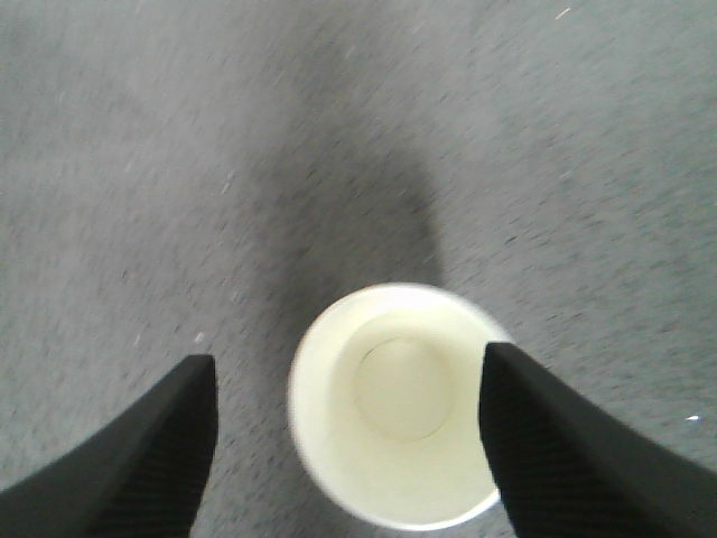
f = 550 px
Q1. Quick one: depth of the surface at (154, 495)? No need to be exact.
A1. Around 0.08 m

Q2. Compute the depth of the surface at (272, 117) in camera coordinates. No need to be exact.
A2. Around 0.38 m

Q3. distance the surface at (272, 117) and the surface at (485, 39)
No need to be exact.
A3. Around 0.15 m

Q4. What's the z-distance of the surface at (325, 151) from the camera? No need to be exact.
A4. Around 0.37 m

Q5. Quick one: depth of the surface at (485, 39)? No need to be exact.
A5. Around 0.38 m

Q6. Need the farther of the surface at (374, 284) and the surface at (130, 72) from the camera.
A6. The surface at (130, 72)

